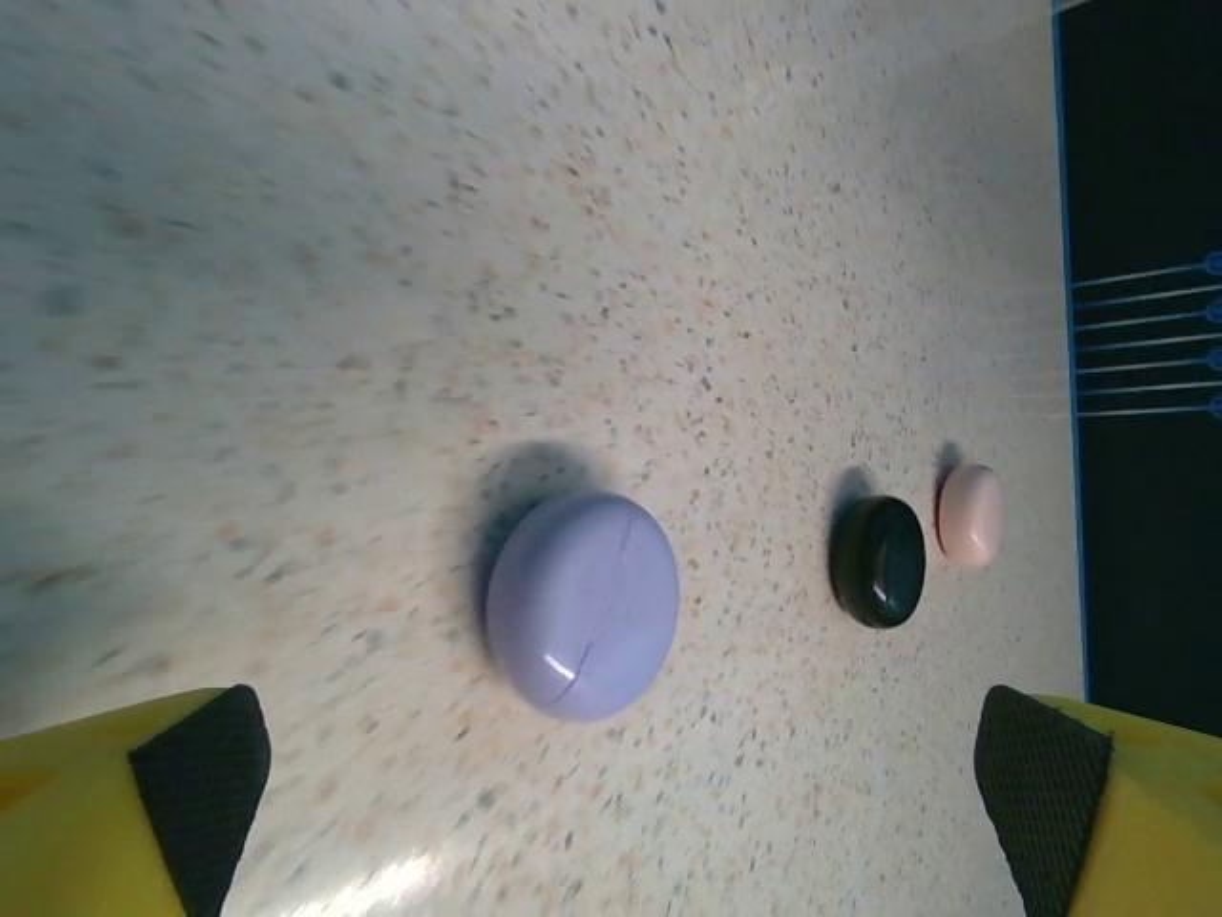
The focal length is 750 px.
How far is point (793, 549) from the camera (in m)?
0.25
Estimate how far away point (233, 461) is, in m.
0.12
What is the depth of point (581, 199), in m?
0.18
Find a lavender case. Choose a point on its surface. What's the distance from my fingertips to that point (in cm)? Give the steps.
Where the fingertips would meet: pixel (621, 730), depth: about 9.3 cm
Lavender case: pixel (583, 604), depth: about 14.9 cm
Forward = object depth - fingertip depth = 14.9 - 9.3 = 5.6 cm
Right of the fingertips: about -0.7 cm
Down from the fingertips: about -0.5 cm
Straight-line distance = sqrt(forward^2 + right^2 + down^2) = sqrt(5.6^2 + (-0.7)^2 + (-0.5)^2) = 5.7 cm
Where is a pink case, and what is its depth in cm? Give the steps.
Pixel: (970, 514)
Opposite edges: (969, 465), (969, 568)
Span in the image = 568 - 465 = 103 px
Real span: about 4.9 cm
Depth = focal length * real span / span in the image = 750 * 4.9 / 103 = 35.7 cm
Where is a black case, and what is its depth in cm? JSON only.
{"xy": [879, 560], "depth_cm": 26.0}
